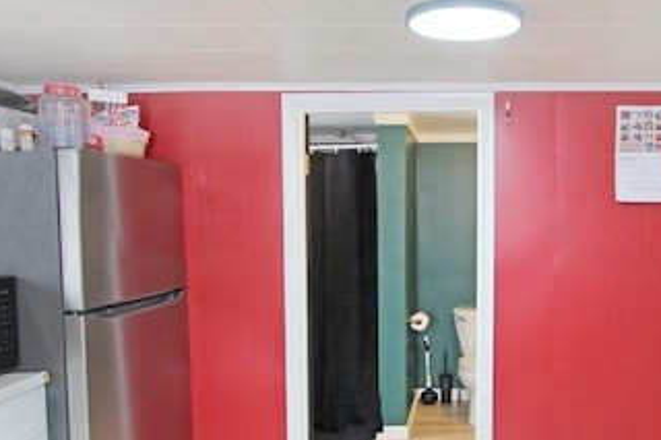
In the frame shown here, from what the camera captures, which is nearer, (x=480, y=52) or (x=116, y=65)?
(x=480, y=52)

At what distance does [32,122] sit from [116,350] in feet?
3.07

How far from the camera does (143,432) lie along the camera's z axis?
104 inches

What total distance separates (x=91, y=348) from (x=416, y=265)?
285cm

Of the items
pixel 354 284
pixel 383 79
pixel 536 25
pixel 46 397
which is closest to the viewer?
pixel 536 25

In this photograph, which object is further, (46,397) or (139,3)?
(46,397)

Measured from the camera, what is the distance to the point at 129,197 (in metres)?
2.63

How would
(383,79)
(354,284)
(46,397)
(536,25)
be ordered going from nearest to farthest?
(536,25), (46,397), (383,79), (354,284)

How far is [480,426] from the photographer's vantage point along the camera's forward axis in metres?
2.84

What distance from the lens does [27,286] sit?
2.40 meters

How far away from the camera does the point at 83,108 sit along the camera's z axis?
110 inches

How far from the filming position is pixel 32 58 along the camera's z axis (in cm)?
273

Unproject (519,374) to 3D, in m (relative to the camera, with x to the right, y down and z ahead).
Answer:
(0.88, 0.72, 2.80)

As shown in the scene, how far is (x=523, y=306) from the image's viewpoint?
9.22 ft

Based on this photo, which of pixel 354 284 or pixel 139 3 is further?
pixel 354 284

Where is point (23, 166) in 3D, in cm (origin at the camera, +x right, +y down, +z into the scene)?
(-100, -16, 241)

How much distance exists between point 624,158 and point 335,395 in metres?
2.39

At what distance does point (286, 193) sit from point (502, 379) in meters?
1.32

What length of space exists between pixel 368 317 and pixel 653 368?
196cm

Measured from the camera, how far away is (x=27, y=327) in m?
2.39

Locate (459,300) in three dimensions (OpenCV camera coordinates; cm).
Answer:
(100, 62, 477)

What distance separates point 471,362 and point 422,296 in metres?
0.72

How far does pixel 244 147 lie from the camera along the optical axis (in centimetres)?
309
